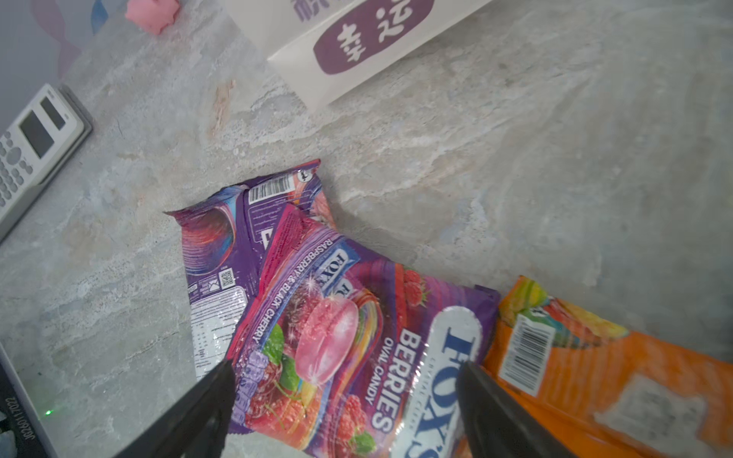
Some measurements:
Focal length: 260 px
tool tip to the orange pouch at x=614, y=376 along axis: 2.5cm
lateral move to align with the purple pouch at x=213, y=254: 10.2cm to the left
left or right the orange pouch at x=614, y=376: right
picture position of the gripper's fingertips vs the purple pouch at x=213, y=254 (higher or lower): lower
